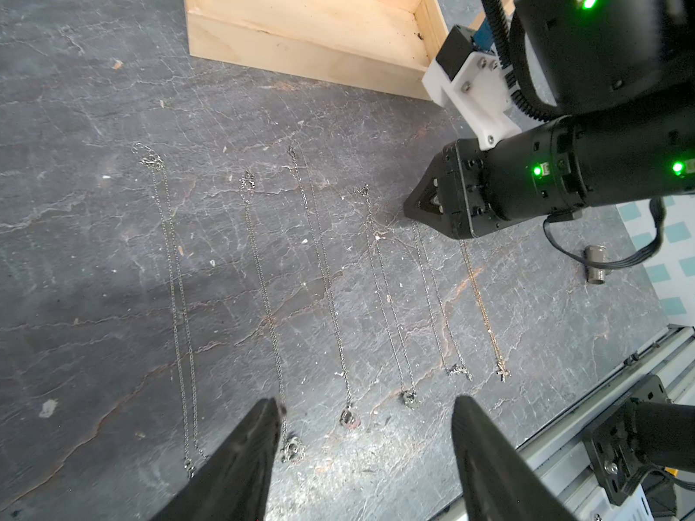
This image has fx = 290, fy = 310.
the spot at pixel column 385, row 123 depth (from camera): 0.325 m
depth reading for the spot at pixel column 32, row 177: 0.186 m
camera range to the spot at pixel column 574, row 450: 0.303 m
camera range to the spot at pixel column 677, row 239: 0.501 m
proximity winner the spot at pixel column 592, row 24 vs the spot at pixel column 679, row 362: The spot at pixel column 592, row 24
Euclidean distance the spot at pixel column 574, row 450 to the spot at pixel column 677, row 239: 0.468 m
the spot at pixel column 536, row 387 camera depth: 0.306 m
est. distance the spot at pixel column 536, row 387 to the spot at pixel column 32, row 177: 0.449 m
